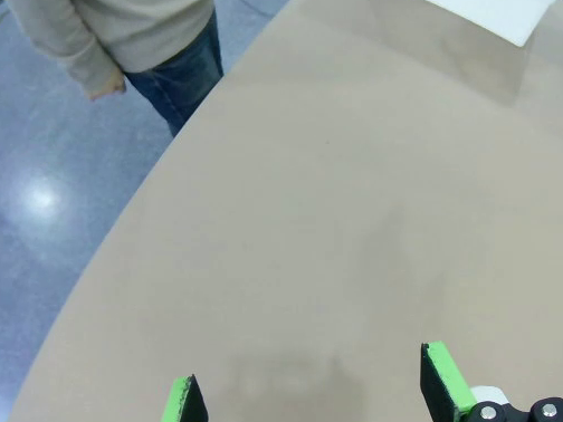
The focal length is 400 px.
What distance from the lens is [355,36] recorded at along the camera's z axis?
1.933 feet

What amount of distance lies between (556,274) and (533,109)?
0.262 m

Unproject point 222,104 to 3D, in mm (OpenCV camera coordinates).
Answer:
(-81, -148, 542)

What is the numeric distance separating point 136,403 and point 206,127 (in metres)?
0.356

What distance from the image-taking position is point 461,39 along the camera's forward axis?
58.9cm

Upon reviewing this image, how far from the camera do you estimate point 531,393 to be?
377 millimetres

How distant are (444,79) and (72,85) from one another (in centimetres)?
175.4

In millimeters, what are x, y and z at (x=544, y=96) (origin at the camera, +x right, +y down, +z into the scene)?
(423, -198, 544)

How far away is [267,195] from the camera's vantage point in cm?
48.6

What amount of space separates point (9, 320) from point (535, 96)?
175.2 centimetres

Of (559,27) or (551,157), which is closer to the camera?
(551,157)

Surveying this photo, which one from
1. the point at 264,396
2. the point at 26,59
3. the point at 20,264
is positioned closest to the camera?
the point at 264,396

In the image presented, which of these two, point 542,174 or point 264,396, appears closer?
point 264,396

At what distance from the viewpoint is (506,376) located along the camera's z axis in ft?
1.271

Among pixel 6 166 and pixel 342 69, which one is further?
pixel 6 166

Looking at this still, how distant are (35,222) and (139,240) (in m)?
1.281

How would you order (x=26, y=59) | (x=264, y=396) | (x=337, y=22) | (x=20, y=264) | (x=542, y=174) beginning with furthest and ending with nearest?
(x=26, y=59)
(x=20, y=264)
(x=337, y=22)
(x=542, y=174)
(x=264, y=396)

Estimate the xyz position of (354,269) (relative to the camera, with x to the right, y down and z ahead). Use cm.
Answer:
(8.3, 6.5, 44.7)

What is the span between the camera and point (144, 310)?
43.6 centimetres

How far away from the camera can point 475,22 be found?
0.607 metres

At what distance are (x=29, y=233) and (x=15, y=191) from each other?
9.61 inches

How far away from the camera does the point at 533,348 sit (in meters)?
0.398

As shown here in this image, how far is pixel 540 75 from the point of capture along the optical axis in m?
0.562
